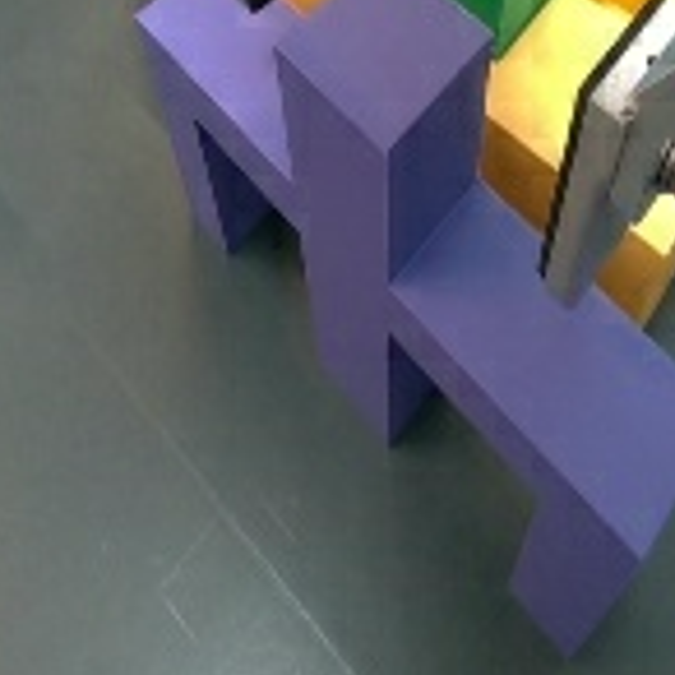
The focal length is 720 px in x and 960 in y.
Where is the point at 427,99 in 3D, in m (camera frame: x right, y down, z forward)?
(0.016, -0.032, 0.128)

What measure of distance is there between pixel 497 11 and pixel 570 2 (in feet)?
0.10

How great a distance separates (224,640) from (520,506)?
0.08m

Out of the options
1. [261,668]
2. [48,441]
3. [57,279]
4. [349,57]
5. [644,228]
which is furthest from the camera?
[57,279]

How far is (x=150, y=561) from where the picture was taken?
0.668 feet

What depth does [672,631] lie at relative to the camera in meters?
0.19

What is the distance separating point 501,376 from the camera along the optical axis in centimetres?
14.3

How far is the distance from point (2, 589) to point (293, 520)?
0.261 ft

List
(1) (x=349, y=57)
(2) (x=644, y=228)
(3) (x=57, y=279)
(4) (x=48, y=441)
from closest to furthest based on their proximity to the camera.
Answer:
1. (1) (x=349, y=57)
2. (2) (x=644, y=228)
3. (4) (x=48, y=441)
4. (3) (x=57, y=279)

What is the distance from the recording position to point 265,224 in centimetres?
24.3

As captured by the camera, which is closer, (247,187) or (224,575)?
(224,575)

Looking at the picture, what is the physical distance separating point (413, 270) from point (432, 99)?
34 mm

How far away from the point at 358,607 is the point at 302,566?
17mm

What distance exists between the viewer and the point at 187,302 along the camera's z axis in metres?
0.23

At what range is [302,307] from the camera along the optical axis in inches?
9.07

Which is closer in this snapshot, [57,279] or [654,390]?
[654,390]

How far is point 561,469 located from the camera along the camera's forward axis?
5.32 inches

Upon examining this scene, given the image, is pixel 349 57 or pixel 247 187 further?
pixel 247 187

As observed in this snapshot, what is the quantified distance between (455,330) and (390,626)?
0.07 metres

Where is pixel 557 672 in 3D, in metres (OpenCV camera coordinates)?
(0.056, 0.063, 0.186)

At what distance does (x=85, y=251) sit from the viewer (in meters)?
0.24

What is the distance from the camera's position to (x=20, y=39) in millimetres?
284

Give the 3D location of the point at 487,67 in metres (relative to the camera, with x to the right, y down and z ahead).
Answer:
(0.030, -0.040, 0.138)
